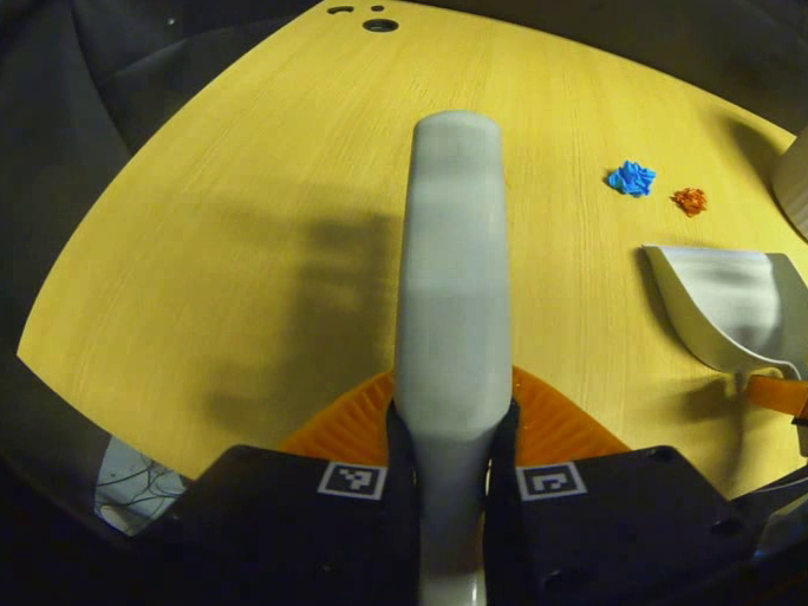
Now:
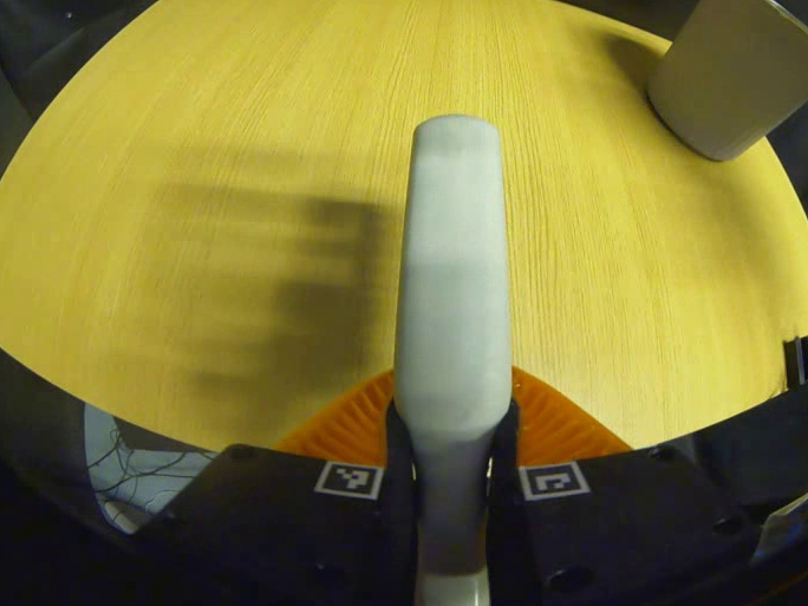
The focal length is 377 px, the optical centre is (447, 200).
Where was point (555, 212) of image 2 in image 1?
hidden
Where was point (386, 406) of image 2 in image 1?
on the gripper
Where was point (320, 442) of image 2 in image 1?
on the gripper
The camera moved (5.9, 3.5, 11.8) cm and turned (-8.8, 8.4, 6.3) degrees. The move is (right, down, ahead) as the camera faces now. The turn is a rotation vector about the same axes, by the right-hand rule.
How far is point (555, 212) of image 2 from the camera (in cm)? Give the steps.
Match in image 1: hidden, so can't triangulate
Estimated depth ≈ 32.8 cm
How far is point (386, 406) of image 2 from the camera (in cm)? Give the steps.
Match in image 1: it moves with the camera, so can't triangulate
Estimated depth ≈ 10.7 cm
